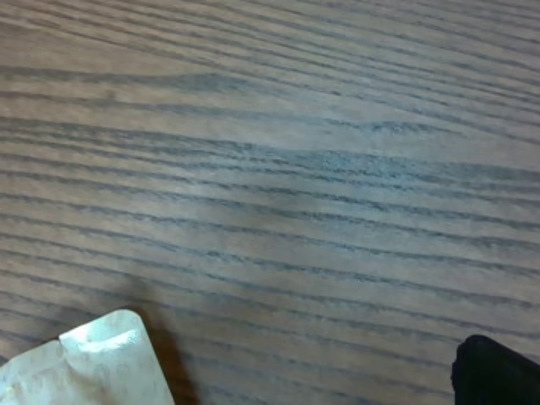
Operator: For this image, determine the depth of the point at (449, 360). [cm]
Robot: around 17.8 centimetres
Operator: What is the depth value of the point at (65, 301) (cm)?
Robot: around 17.9 centimetres
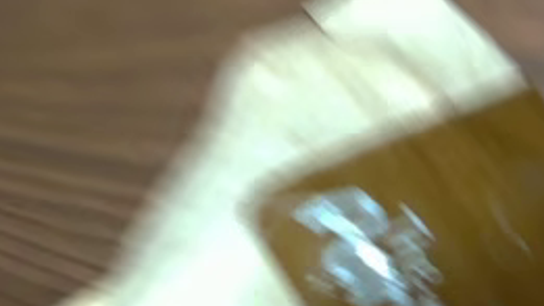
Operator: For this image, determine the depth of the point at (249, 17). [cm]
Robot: around 19.0 centimetres
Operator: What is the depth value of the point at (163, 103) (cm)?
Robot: around 19.3 centimetres
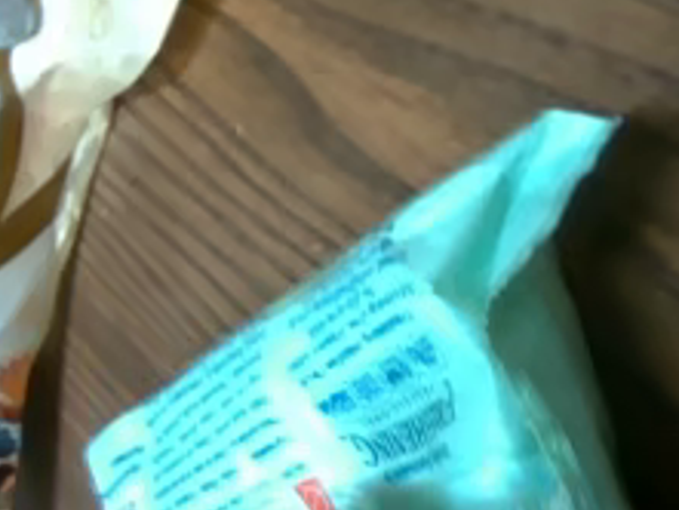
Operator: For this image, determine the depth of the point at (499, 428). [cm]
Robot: around 9.0 centimetres
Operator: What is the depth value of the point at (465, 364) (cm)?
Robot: around 8.9 centimetres
